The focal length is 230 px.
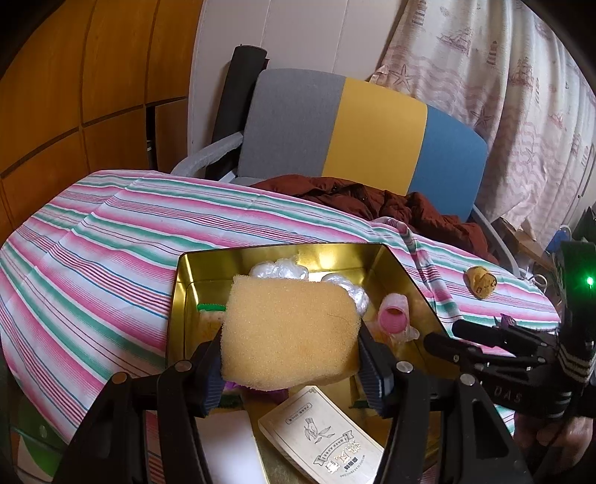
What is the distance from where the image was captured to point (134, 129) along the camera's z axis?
2.352 feet

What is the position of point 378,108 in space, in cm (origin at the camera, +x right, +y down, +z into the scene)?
(34.5, -61.4, 73.5)

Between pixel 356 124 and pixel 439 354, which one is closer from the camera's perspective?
pixel 439 354

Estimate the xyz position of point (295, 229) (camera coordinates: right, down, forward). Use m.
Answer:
(0.005, -0.052, 0.387)

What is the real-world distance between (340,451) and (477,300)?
0.413m

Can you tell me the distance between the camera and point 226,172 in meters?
1.034

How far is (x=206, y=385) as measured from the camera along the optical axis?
6.5 cm

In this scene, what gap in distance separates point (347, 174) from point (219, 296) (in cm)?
79.8

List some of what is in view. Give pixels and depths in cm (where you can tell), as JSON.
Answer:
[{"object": "striped cloth", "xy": [94, 252]}, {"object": "tin", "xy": [176, 298], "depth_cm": 20.2}, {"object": "sponge", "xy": [288, 330], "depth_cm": 9.6}]

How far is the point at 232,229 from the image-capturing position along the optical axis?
1.192 feet

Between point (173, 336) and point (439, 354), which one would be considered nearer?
point (439, 354)

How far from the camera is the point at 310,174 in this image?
913mm

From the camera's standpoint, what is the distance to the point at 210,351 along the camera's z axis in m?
0.083

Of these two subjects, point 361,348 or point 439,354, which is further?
point 439,354

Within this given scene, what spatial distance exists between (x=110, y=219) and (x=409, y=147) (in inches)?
40.14

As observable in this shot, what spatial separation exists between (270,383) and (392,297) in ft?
0.663

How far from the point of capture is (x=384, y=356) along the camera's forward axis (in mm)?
80

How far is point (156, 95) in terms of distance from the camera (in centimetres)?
74.6
